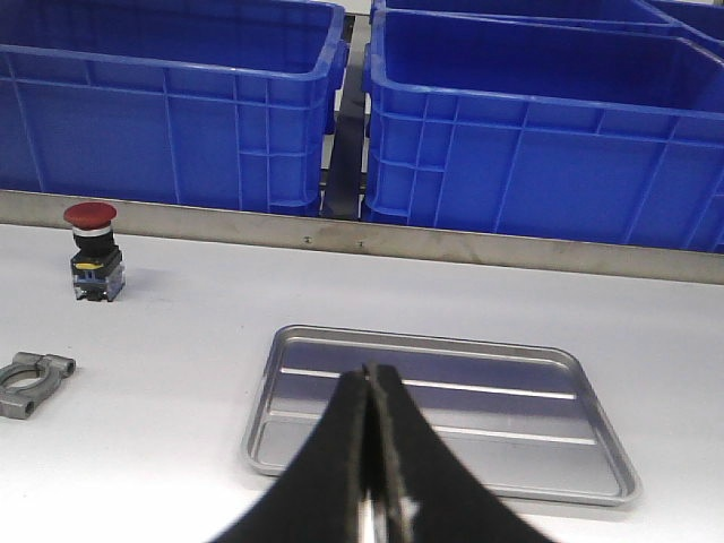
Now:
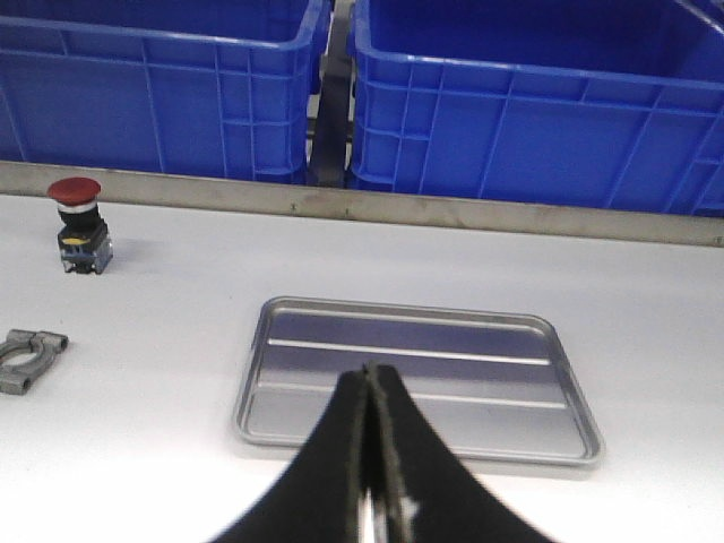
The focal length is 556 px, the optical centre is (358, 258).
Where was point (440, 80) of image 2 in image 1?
[455, 111]
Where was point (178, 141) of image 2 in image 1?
[194, 173]
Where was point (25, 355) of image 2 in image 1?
[30, 379]
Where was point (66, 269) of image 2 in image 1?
[77, 296]
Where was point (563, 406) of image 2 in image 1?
[593, 442]
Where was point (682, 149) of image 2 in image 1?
[701, 184]
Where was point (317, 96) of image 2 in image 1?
[331, 136]
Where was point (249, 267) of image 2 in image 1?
[262, 296]
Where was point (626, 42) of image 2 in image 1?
[637, 85]
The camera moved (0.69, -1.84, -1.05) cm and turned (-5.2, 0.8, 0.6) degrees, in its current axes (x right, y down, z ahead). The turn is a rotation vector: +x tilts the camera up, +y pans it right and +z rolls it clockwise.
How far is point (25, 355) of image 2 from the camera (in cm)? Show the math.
Match in image 1: (30, 379)
Lens distortion: small
Corrected for the turn = (30, 379) rotated by (5.2, -0.8, -0.6) degrees = (26, 331)
Parallax in y = 331 − 355 = -24 px
Pixels from centre = 331 − 258 = 73 px
Depth = (focal length × move down − pixels from centre × move ahead) ÷ parallax = (556 × (-1.84) − 73 × (-1.05)) ÷ (-24) = (-1023.04 − (-76.65)) ÷ (-24) = -946.39 ÷ (-24) = 39.4 cm
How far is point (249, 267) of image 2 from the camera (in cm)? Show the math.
Match in image 1: (262, 296)
Lens distortion: small
Corrected for the turn = (262, 296) rotated by (5.2, -0.8, -0.6) degrees = (254, 247)
Parallax in y = 247 − 267 = -20 px
Pixels from centre = 247 − 258 = -11 px
Depth = (focal length × move down − pixels from centre × move ahead) ÷ parallax = (556 × (-1.84) − (-11) × (-1.05)) ÷ (-20) = (-1023.04 − 11.55) ÷ (-20) = -1034.59 ÷ (-20) = 51.7 cm
